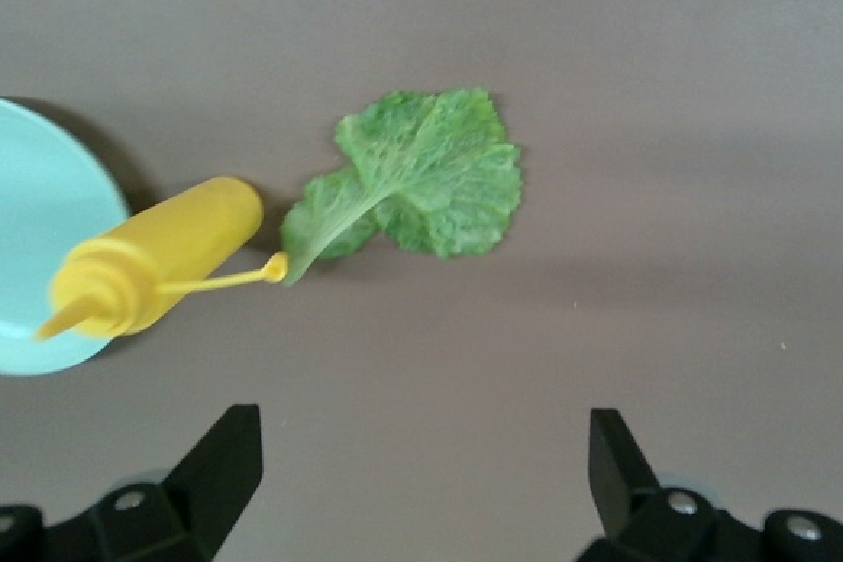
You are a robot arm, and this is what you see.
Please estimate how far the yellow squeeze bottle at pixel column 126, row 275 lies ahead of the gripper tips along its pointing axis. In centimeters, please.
8.3 centimeters
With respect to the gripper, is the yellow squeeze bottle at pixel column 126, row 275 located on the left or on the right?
left
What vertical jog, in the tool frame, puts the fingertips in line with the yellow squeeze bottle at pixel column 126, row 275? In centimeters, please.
2.5 centimeters up
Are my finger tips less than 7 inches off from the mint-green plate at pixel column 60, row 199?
no
